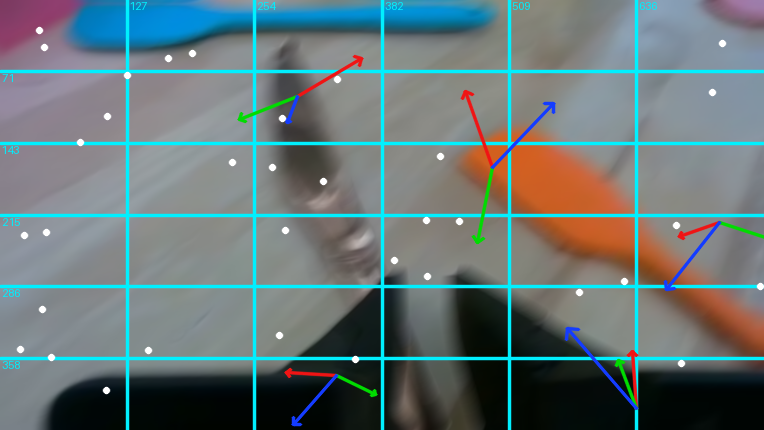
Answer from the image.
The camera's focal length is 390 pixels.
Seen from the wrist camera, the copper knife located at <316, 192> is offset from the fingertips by 34 millimeters to the left.
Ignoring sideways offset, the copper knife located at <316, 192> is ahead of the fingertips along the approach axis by 32 millimeters.
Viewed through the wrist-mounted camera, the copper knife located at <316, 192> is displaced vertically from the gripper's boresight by 18 millimeters up.
